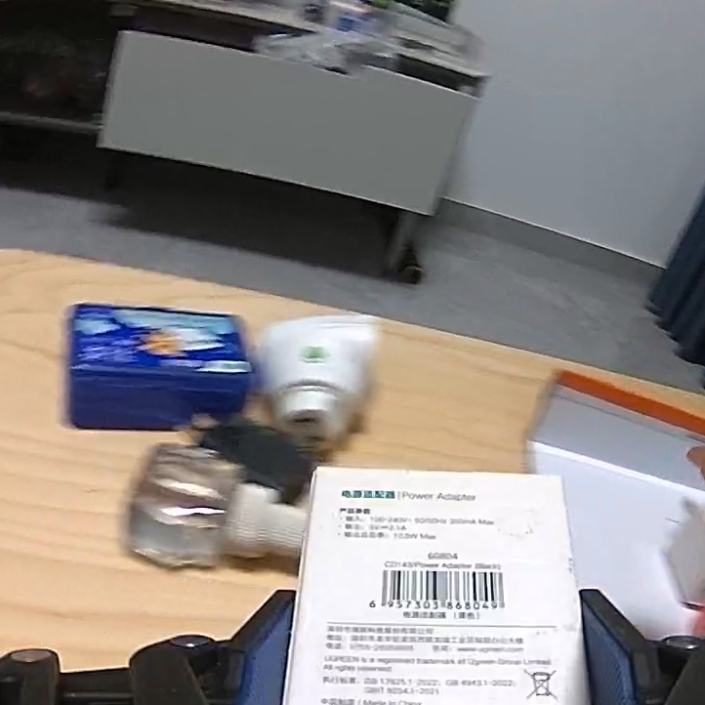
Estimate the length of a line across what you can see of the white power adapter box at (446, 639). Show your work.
Actual size ≈ 5.6 cm
Endpoints: (292, 636), (582, 643)
Apparent size = √((582 − 292)² + (643 − 636)²) = 290 px
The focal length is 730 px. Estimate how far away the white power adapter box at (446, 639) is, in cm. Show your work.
Depth = focal length × actual size / apparent size = 730 × 5.6 / 290 = 14.1 cm
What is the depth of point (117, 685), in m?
0.091
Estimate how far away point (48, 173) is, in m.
1.301
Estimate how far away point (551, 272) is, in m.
1.791
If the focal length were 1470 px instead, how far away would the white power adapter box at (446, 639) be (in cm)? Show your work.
Depth = focal length × actual size / apparent size = 1470 × 5.6 / 290 = 28.4 cm
